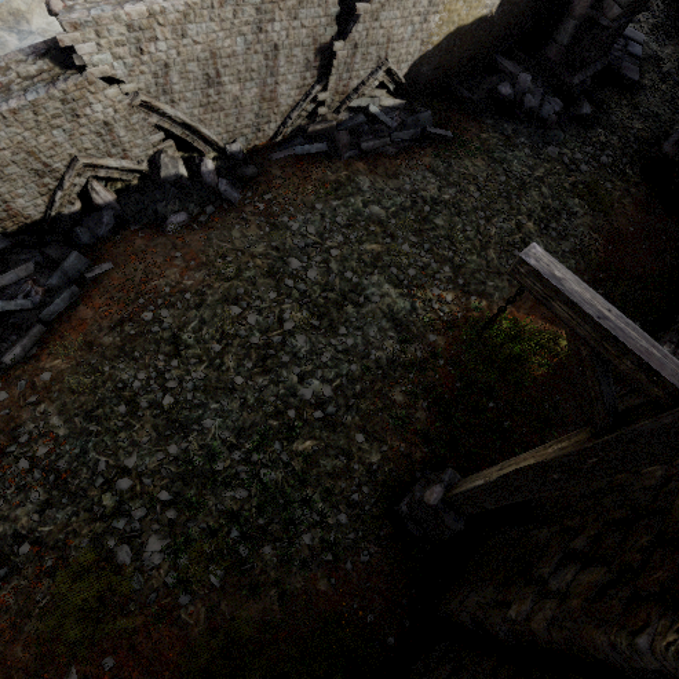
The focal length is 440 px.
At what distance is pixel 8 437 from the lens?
6.22 m

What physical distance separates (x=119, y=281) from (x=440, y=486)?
5972 millimetres

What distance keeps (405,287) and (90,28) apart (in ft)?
20.0

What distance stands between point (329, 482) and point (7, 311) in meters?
5.42

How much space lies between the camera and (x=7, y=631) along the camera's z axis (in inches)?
212

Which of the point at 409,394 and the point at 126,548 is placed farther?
the point at 409,394

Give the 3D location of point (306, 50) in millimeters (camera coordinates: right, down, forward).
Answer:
(-599, -5410, 7958)

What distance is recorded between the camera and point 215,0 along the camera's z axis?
21.2ft

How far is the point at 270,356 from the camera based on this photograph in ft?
23.6

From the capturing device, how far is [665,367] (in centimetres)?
250

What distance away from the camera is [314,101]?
29.4ft

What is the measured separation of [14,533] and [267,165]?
23.5ft

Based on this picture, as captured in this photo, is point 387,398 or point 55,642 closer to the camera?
point 55,642

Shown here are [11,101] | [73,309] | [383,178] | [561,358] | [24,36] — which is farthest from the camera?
[24,36]

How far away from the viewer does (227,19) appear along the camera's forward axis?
6.79m

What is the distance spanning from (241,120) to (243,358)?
15.6 ft

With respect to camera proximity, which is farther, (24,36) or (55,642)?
(24,36)

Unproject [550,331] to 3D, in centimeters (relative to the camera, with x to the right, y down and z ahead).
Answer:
(397, -17, 813)

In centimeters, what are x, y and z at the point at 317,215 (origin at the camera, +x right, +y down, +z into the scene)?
(-41, -243, 848)

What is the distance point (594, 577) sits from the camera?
3513 millimetres

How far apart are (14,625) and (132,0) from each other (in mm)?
8233

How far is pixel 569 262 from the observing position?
29.6 feet

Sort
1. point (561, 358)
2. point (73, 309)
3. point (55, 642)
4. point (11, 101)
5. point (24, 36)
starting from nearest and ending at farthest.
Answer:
point (55, 642) < point (11, 101) < point (73, 309) < point (561, 358) < point (24, 36)
